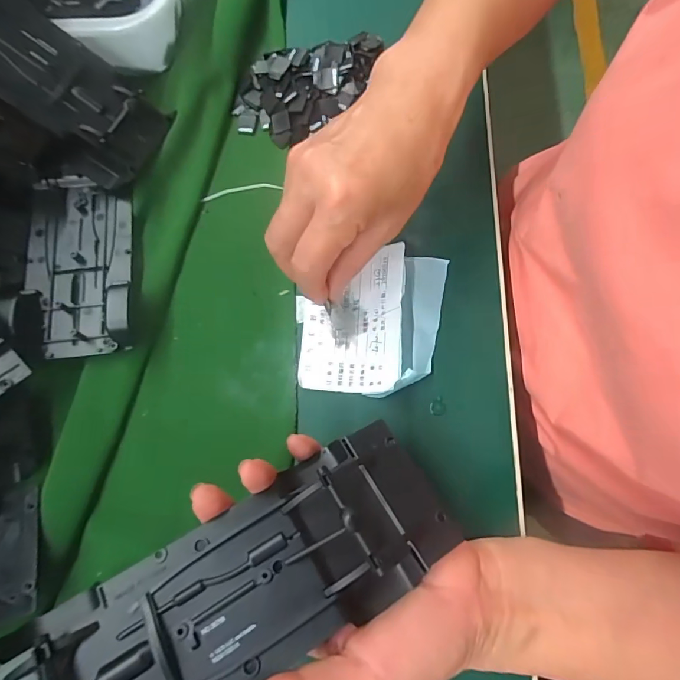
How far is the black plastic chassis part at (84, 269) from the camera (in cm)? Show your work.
Endpoints: (77, 180), (77, 357)
Real span ≈ 11.9 cm
Span in pixels = 357 − 180 = 177 px
Focal length ≈ 430 px
Depth = focal length × real span / span in pixels = 430 × 11.9 / 177 = 28.9 cm
